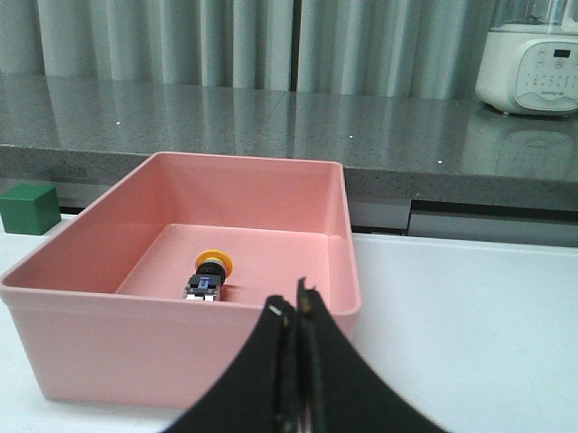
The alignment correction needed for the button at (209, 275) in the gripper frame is 7.7 centimeters left and 13.6 centimeters down.
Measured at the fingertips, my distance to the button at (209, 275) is 31.1 centimeters.
